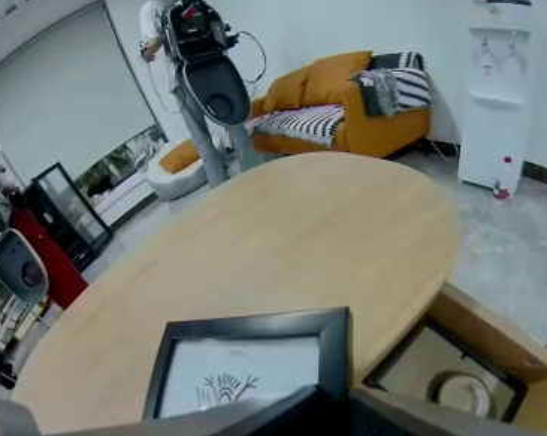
How far apart are the spot at pixel (269, 421) and the round roll seen at (462, 388) in real space, point to point? Report lengths in m. Round it. Answer: 0.21 m
How far apart are the spot at pixel (189, 368) and the spot at pixel (124, 284) in real space, point to point? Report lengths in m. Round it. Answer: 0.30 m
How far apart are the spot at pixel (459, 279) and the spot at pixel (498, 250) in real space, point to point? Report lengths in m. Round it. Answer: 0.23 m
How far apart are the spot at pixel (262, 139) and the spot at pixel (357, 324) in real space, point to point? Report lengths in m. Round it. Answer: 1.79 m
Would the spot at pixel (357, 324) be more than 0.06 m from the camera in this shot? Answer: yes
Is the round roll seen at (462, 388) further away from the camera than the spot at pixel (269, 421)? Answer: yes
What distance is the spot at pixel (498, 250) from the camera at? Report lengths in m. Round it. Answer: 0.55 m
